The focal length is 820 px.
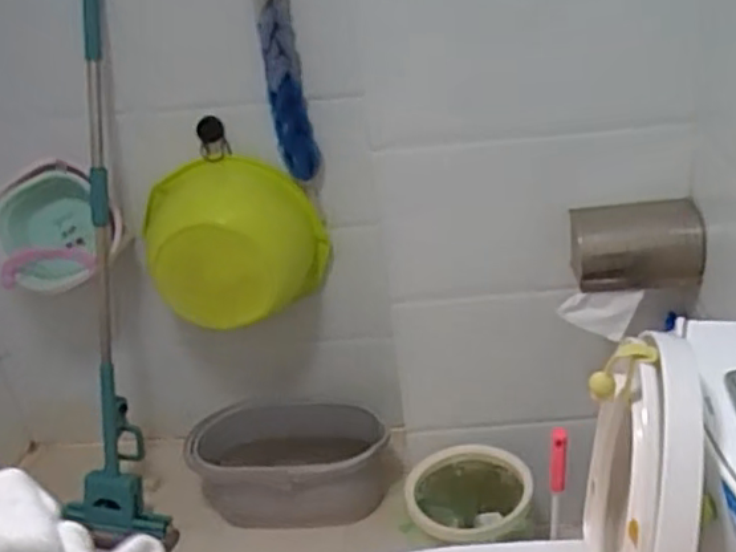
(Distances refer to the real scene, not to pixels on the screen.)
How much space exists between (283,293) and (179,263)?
258 mm

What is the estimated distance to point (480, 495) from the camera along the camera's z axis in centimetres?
155.3

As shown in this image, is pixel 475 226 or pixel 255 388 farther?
pixel 255 388

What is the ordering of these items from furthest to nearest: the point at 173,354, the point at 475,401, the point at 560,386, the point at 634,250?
the point at 173,354
the point at 475,401
the point at 560,386
the point at 634,250

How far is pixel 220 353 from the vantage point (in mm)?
1916

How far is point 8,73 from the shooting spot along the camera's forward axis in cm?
172.0

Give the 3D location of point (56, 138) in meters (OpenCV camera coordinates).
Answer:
(-0.643, -0.285, 1.746)

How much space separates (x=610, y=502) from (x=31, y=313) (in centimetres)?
139.5

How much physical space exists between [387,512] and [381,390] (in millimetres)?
259

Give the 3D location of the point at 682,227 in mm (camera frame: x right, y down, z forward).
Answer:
(515, -79, 1297)

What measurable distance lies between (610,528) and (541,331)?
0.430m

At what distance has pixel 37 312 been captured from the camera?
1912 mm

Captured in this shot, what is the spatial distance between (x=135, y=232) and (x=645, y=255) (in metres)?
1.076

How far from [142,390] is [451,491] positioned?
757 millimetres

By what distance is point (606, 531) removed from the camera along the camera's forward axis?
107.7cm

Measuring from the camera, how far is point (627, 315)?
134.5 centimetres

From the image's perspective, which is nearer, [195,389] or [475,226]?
[475,226]

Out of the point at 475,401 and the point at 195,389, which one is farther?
the point at 195,389

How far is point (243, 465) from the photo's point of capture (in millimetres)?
1771

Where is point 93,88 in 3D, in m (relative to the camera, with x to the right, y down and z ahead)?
(-0.554, -0.382, 1.701)

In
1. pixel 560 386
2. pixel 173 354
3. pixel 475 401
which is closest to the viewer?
pixel 560 386

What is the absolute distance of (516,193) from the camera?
139.6 cm

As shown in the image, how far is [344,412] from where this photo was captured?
185.8 cm
